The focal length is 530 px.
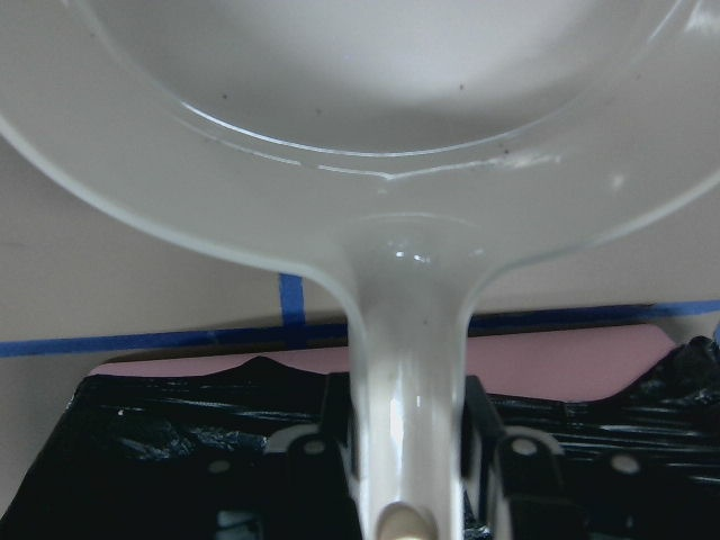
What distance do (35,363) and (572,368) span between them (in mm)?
258

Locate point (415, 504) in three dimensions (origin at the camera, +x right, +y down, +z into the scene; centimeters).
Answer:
(1.3, 6.4, 14.2)

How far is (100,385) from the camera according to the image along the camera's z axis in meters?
0.242

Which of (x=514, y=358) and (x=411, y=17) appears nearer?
(x=411, y=17)

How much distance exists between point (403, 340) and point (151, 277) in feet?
0.450

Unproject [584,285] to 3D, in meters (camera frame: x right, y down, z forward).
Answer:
(0.107, 0.008, 0.261)

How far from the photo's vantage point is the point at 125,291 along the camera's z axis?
0.237 metres

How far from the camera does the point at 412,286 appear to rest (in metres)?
0.158

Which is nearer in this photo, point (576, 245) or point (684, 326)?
point (576, 245)

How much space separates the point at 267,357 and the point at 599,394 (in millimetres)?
153

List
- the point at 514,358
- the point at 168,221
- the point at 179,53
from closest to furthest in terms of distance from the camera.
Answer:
the point at 168,221
the point at 179,53
the point at 514,358

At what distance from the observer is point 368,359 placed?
0.149m

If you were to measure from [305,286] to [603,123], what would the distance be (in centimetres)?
14.2

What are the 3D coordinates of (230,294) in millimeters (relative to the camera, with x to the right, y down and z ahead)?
(-65, 12, 244)

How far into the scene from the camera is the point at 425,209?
0.173 m

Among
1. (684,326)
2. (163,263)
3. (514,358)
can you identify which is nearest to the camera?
(163,263)

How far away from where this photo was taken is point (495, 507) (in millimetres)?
106

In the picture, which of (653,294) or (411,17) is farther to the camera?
(653,294)

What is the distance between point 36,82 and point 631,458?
169 millimetres

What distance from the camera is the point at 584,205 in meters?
0.160

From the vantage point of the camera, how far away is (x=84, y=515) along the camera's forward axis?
92 millimetres

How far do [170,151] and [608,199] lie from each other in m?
0.134

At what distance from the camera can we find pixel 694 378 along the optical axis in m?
0.235
